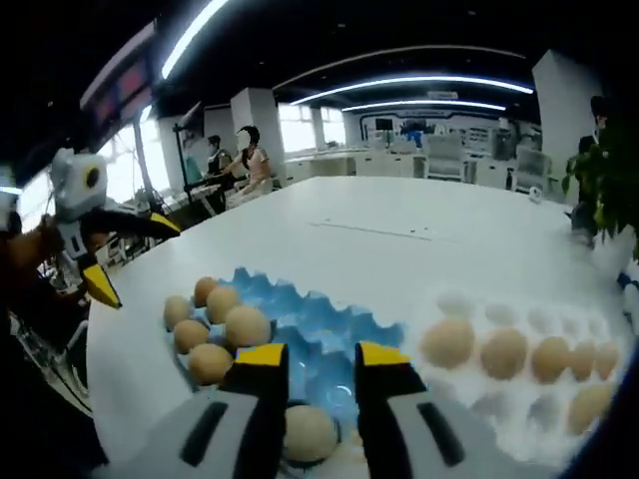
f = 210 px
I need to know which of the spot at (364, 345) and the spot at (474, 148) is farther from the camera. the spot at (474, 148)
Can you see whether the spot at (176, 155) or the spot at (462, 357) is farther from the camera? the spot at (176, 155)
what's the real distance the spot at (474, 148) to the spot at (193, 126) 6.90 m
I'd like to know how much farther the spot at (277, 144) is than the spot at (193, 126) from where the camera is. 2.81 m
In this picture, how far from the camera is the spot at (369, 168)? 2.51 m
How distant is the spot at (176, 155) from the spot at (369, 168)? 3.91 m
